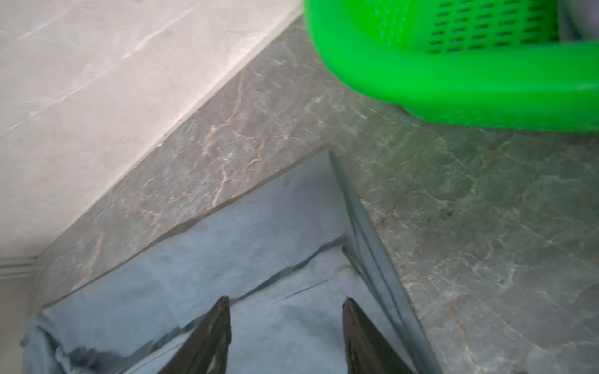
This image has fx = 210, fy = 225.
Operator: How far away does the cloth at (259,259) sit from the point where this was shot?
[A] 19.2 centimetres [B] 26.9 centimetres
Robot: A
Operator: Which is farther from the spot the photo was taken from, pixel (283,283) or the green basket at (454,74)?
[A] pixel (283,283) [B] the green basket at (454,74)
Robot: A
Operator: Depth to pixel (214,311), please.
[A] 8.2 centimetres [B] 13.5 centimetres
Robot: A
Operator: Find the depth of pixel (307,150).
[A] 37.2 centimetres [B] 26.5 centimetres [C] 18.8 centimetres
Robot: C
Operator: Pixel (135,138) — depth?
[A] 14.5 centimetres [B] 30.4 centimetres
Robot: B
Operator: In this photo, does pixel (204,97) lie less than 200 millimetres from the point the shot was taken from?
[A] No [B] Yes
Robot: A
